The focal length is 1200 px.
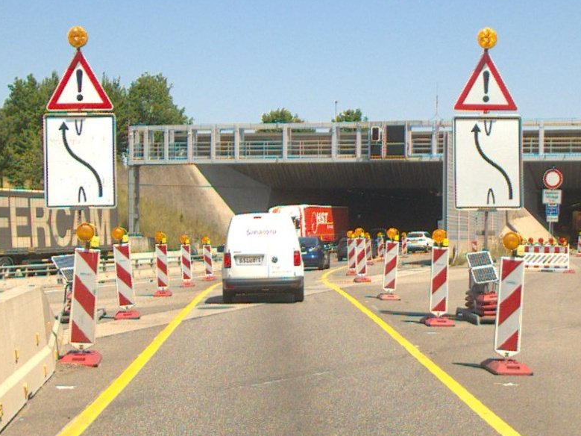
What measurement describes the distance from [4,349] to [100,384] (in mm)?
2683

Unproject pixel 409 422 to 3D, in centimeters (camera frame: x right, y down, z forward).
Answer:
(100, 163, 1006)

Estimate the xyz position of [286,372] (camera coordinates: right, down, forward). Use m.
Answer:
(-0.04, 1.65, 13.42)

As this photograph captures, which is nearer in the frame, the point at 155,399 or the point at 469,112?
the point at 155,399

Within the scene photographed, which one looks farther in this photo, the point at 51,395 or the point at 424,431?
the point at 51,395

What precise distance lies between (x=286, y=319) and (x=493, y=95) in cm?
533

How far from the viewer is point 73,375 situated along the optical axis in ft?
42.3

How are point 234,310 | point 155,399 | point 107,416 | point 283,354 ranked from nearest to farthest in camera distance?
point 107,416
point 155,399
point 283,354
point 234,310

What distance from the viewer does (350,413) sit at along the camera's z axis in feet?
34.5

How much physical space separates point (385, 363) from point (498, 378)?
157 centimetres

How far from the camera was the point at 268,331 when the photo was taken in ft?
61.2

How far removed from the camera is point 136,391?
1167 cm

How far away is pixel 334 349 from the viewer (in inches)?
636

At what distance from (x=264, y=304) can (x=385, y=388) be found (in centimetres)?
1264

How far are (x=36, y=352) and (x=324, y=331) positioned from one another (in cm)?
783

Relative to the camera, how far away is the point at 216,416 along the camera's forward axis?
1028cm

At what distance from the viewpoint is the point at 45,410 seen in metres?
10.4

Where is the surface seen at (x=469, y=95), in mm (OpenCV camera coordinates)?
(3210, -2082, 21576)

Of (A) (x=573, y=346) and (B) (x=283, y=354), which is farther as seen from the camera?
(A) (x=573, y=346)

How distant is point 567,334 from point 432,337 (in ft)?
7.31

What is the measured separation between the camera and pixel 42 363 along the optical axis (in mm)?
11662

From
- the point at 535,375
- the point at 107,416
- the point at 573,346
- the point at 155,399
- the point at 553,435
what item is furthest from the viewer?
the point at 573,346

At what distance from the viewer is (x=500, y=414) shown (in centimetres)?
1048
